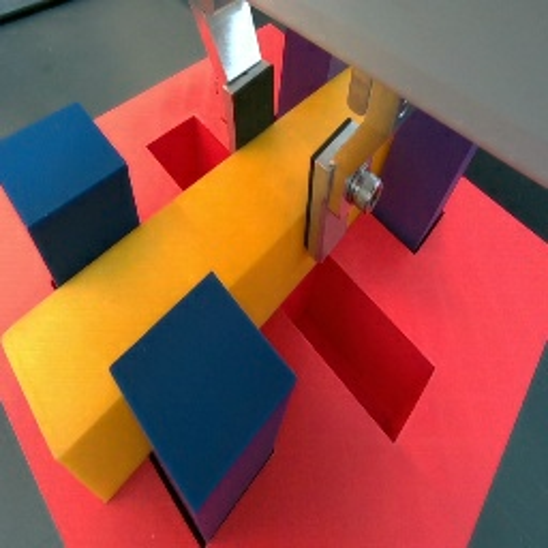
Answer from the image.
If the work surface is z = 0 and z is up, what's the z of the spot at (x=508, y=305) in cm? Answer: about 6 centimeters
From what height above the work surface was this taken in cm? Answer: about 18 centimeters
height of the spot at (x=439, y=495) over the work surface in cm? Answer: about 6 centimeters
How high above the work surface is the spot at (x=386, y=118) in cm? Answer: about 13 centimeters
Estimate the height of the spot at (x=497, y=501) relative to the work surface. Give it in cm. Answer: about 0 centimeters
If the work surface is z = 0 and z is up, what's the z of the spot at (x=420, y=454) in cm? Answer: about 6 centimeters
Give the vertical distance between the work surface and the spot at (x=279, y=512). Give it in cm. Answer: about 6 centimeters
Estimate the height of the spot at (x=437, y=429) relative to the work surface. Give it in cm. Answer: about 5 centimeters
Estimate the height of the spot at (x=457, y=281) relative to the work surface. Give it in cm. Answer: about 5 centimeters
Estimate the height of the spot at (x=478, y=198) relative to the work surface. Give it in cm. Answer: about 5 centimeters
